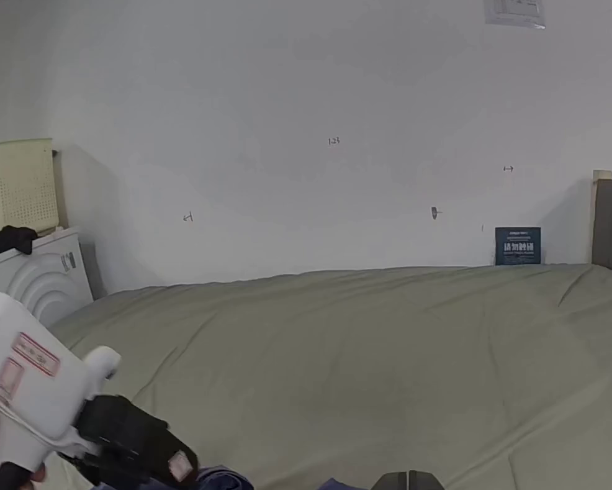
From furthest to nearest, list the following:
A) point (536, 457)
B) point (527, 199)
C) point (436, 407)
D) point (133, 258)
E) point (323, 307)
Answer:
point (133, 258)
point (527, 199)
point (323, 307)
point (436, 407)
point (536, 457)

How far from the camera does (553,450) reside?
0.276 m

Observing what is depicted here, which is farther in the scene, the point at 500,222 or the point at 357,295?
the point at 500,222

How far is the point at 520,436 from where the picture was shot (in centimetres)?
31.4

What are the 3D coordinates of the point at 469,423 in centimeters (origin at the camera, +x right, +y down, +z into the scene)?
(19.7, 21.8, 36.1)

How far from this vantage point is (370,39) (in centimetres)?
115.8

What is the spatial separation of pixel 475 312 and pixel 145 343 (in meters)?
0.792

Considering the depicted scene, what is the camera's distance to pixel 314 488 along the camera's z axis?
31.7cm

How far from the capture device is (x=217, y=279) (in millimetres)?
1489

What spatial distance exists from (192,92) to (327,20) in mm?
586

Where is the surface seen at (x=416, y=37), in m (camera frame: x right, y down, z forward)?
(0.330, -0.763, 1.112)

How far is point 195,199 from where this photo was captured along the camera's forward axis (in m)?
1.454

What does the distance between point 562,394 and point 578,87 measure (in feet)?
3.885

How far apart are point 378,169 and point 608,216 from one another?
79.7cm

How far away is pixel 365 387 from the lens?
19.16 inches

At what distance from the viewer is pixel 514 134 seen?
1.067 meters

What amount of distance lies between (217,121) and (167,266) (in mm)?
651

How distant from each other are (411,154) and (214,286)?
83.3 centimetres

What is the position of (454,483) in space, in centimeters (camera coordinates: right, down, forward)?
(14.3, 24.3, 27.8)

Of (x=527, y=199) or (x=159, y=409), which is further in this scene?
(x=527, y=199)

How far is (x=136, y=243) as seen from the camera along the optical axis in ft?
5.198

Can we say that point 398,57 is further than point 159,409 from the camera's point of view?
Yes

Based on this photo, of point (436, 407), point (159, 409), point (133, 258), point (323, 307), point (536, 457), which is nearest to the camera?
point (536, 457)
